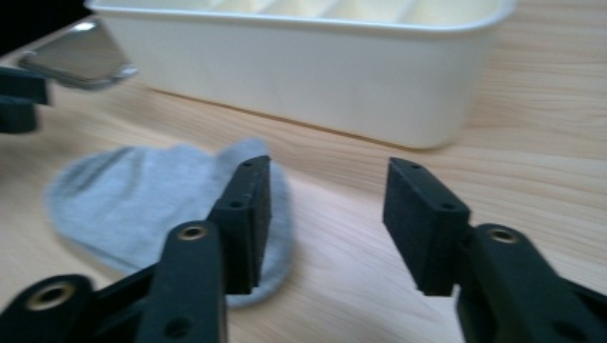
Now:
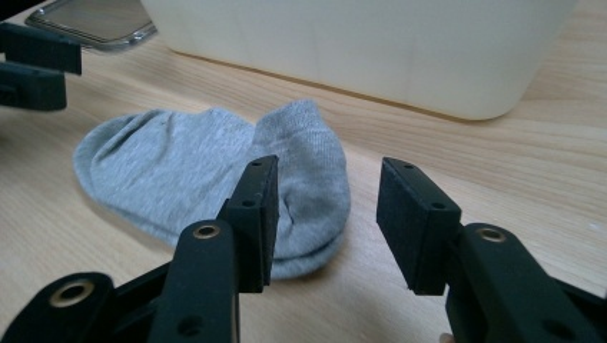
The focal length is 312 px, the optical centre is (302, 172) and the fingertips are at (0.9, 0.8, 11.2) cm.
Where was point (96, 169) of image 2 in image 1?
[66, 205]
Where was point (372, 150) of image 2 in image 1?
[328, 180]
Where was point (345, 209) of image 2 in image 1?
[290, 240]
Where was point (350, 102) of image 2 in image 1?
[309, 134]
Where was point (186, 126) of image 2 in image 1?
[155, 161]
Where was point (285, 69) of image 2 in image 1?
[250, 104]
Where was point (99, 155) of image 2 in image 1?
[70, 191]
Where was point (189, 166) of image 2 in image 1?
[153, 200]
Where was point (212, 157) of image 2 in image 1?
[174, 192]
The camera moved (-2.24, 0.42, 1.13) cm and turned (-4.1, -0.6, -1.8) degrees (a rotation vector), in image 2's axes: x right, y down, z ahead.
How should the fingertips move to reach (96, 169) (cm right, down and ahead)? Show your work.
Match in image 1: (66, 205)
Lens distortion: small
Corrected for the turn = (66, 205) rotated by (4.1, 0.6, 1.8) degrees = (71, 175)
Parallax in x = 71 - 96 = -25 px
Pixels from centre = 71 - 302 = -231 px
Depth = (focal length · move right - pixels from centre · move ahead) / parallax = (312 · (-2.24) - (-231) · 1.13) / (-25) = (-698.88 - (-261.03)) / (-25) = -437.85 / (-25) = 17.5 cm
Right of the camera = (x - centre x) · depth / focal length = (96 - 302) · 17.5 / 312 = -11.6 cm
Down from the camera = (y - centre y) · depth / focal length = (169 - 172) · 17.5 / 312 = -0.2 cm
Offset = (right, down, depth) - fingertips = (-11.6, -0.2, 17.5) - (0.9, 0.8, 11.2) = (-12.5, -1.0, 6.3) cm
Between the fingers? no
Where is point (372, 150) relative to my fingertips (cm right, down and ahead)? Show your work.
Match in image 1: (328, 180)
Lens distortion: small
Corrected for the turn = (328, 180) rotated by (4.1, 0.6, 1.8) degrees = (331, 159)
Parallax in x = 331 - 372 = -41 px
Pixels from centre = 331 - 302 = 29 px
Depth = (focal length · move right - pixels from centre · move ahead) / parallax = (312 · (-2.24) - 29 · 1.13) / (-41) = (-698.88 - 32.77) / (-41) = -731.65 / (-41) = 17.8 cm
Right of the camera = (x - centre x) · depth / focal length = (372 - 302) · 17.8 / 312 = 4.0 cm
Down from the camera = (y - centre y) · depth / focal length = (150 - 172) · 17.8 / 312 = -1.3 cm
Offset = (right, down, depth) - fingertips = (4.0, -1.3, 17.8) - (0.9, 0.8, 11.2) = (3.1, -2.1, 6.6) cm
Between the fingers? no
